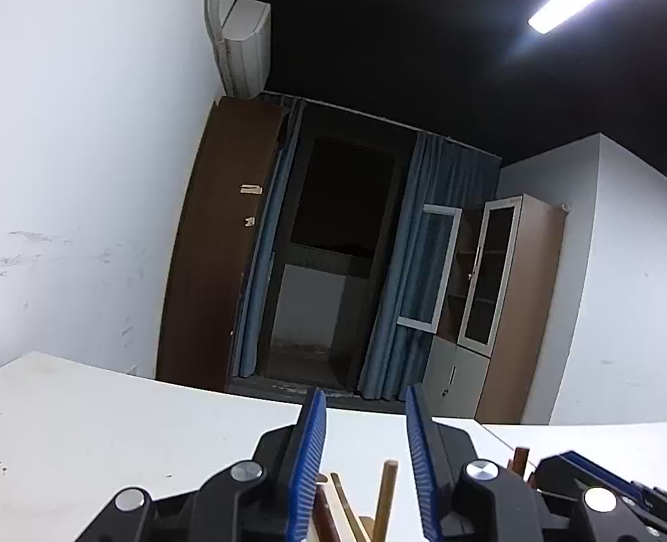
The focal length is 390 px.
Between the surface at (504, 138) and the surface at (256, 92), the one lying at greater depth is the surface at (504, 138).
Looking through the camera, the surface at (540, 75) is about 2.0 m away.
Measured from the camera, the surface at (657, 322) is 2.0 m away.
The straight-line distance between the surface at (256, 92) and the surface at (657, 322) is 3.2 m.
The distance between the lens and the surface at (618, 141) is 2.2 m.
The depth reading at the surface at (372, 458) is 0.6 m.
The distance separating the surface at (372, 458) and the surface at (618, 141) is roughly 2.8 m.
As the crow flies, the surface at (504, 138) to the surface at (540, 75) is 0.9 m.
